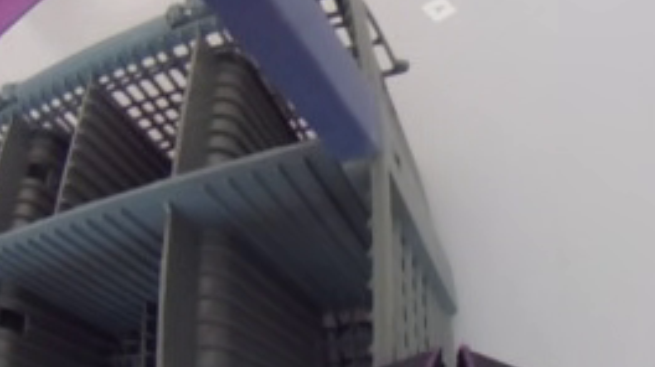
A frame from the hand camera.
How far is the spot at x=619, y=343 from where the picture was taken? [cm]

18.9 centimetres.

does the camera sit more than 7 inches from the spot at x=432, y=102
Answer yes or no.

Yes.

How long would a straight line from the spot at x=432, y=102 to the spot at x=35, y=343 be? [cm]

22.0 centimetres.

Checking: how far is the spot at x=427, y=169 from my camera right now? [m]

0.260 metres.

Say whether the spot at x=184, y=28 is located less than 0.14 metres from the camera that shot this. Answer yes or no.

No.

